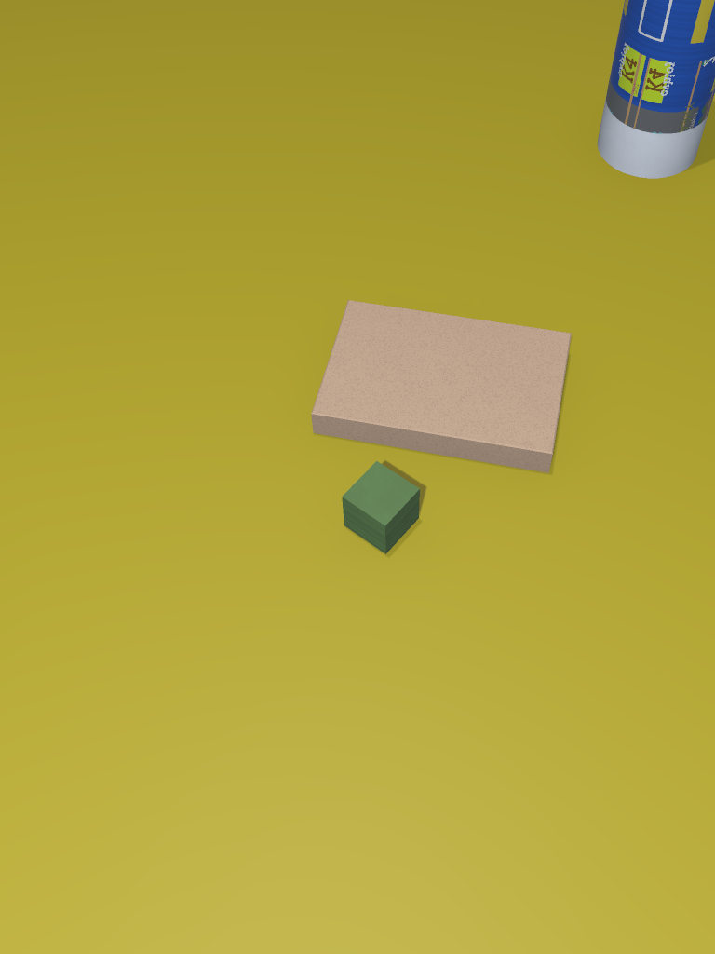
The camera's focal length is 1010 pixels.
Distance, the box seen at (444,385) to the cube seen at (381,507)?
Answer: 105 millimeters
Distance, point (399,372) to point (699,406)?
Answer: 192 millimeters
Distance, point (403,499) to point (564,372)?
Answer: 144 millimeters
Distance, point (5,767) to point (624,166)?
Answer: 596 millimeters
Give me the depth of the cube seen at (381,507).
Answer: 571 millimeters
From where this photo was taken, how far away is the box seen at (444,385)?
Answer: 632 millimeters
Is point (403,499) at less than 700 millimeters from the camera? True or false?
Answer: true
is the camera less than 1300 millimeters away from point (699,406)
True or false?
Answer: true
